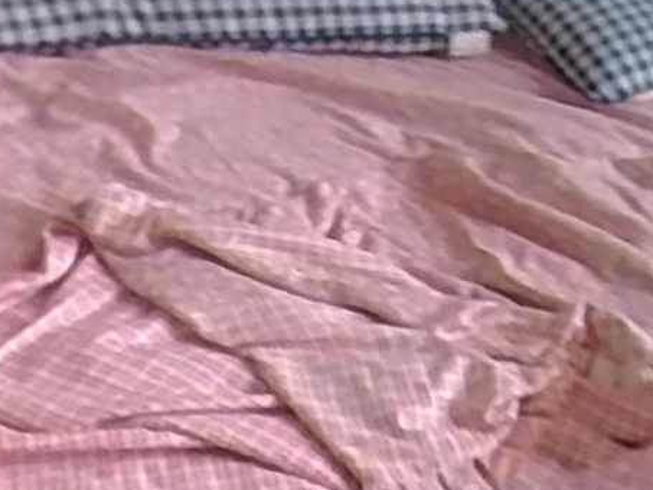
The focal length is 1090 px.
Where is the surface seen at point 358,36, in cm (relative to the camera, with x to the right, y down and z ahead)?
(3.6, -23.1, 121.8)

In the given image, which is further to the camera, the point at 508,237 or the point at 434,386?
the point at 508,237

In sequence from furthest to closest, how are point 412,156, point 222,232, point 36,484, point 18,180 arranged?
point 412,156, point 18,180, point 222,232, point 36,484

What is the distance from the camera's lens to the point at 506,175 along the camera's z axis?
3.248ft

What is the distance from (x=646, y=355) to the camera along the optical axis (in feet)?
2.410

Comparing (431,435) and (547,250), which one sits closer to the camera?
(431,435)

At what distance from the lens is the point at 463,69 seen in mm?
1216

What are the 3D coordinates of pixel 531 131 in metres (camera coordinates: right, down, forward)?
(0.202, -0.112, 1.068)

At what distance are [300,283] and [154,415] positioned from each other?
0.577 feet

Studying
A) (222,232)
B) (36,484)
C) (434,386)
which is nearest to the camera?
(36,484)

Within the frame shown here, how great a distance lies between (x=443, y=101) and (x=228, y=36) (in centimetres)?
24.5

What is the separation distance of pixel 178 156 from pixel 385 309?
0.282 metres

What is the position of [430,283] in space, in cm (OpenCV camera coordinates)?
(8.2, 3.0, 86.1)

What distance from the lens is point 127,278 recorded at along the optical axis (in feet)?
2.684

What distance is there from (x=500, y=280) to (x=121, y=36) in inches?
20.70

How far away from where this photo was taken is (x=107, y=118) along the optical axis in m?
1.026

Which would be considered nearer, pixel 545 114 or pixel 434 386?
pixel 434 386

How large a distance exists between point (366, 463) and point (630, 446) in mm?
170

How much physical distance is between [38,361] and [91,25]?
1.722 feet

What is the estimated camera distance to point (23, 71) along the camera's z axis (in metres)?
1.100

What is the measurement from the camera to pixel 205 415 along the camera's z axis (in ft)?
2.287

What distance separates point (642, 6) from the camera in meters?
1.223

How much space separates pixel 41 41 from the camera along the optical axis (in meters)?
1.132
